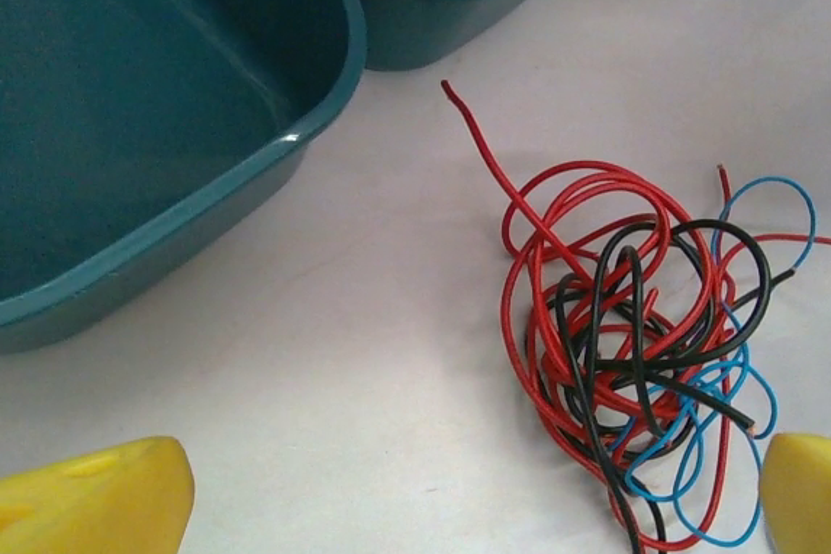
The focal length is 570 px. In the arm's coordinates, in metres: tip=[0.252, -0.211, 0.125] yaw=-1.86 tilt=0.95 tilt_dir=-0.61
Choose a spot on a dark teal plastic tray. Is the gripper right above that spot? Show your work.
Dark teal plastic tray: at (182, 42)
Spot straight below the gripper: (338, 492)
Gap right in the picture ≈ -0.076 m
Gap up in the picture ≈ 0.156 m
Picture right, in the arm's axes = (cos(yaw), sin(yaw)) = (cos(-1.86), sin(-1.86)) = (-0.285, -0.958)
Picture up, in the arm's axes = (-sin(yaw), cos(yaw)) = (0.958, -0.285)
Move = gap right × picture right + gap up × picture up = -0.076 × (-0.285, -0.958) + 0.156 × (0.958, -0.285) = (0.171, 0.028) m
Target = tip + move = (0.252, -0.211) + (0.171, 0.028) = (0.423, -0.183) m
Length of the move = √(0.171² + 0.028²) = 0.173 m
Lined up (within 0.02 m)? 0.173 ≥ 0.02, so no
